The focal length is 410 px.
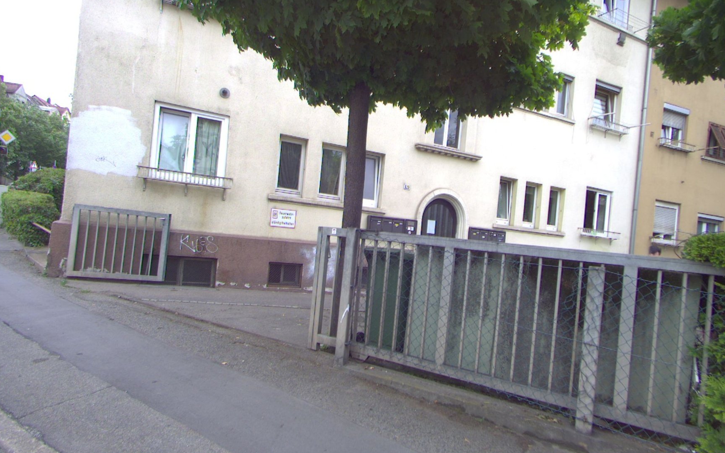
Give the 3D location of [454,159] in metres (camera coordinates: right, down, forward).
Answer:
(2.16, -1.50, 9.58)

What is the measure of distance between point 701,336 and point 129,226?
24.9 ft

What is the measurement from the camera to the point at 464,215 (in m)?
9.70

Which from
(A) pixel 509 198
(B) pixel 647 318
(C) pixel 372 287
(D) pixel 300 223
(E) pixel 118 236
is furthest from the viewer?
(A) pixel 509 198

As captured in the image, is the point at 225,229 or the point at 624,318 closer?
the point at 624,318

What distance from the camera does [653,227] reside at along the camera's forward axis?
40.8 feet

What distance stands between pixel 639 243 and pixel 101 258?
45.1 feet

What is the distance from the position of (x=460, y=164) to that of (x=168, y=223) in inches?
246

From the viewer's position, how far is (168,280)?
7473 millimetres

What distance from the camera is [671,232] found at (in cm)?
1183

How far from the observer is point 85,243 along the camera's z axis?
669 cm

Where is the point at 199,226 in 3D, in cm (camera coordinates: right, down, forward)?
(-292, 0, 752)

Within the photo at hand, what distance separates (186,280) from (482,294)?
583 cm

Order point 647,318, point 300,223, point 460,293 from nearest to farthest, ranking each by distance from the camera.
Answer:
point 647,318 → point 460,293 → point 300,223

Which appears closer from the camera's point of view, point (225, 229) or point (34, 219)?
point (225, 229)

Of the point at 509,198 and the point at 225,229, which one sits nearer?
the point at 225,229

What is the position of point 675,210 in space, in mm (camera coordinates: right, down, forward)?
(10046, -485, 12892)

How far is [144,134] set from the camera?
281 inches

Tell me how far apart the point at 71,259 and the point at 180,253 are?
1542mm

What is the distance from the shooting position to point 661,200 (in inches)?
492

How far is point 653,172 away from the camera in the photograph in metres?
12.4

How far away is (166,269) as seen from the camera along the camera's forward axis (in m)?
7.33

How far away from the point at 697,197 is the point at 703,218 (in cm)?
84
